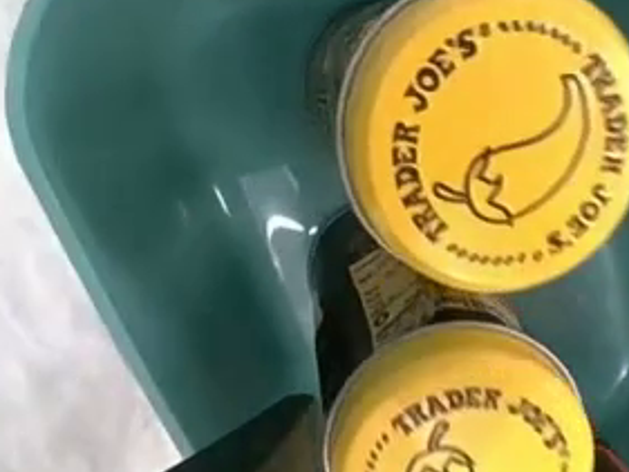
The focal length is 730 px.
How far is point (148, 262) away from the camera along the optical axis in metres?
0.165

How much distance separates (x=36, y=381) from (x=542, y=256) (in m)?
0.180

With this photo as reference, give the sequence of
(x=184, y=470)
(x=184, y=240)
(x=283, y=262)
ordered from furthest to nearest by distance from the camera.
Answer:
(x=283, y=262)
(x=184, y=240)
(x=184, y=470)

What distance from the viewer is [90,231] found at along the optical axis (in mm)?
145

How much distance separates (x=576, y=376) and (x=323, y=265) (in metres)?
0.108

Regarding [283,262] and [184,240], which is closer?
[184,240]

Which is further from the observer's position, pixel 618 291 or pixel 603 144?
pixel 618 291

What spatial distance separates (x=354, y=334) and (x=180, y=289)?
4.4cm

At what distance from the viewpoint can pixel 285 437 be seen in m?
0.089

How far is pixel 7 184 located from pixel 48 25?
9.8cm

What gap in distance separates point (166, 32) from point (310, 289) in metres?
0.081

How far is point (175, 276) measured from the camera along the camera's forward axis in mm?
178

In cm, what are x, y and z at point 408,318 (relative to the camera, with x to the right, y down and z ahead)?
(2.0, 1.7, 14.9)

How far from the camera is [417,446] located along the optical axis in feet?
0.389

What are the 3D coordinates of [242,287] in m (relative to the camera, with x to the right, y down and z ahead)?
(-0.020, 0.015, 0.220)

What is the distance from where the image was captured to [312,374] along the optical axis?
237mm

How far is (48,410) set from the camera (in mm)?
242

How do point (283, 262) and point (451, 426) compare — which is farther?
point (283, 262)

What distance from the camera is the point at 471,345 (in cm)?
11.9

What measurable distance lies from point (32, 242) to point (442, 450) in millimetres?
150

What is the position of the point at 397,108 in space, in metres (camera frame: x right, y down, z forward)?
(0.012, -0.018, 0.106)

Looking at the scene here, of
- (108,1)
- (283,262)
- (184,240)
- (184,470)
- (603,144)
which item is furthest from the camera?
(283,262)

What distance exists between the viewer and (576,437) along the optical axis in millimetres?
120
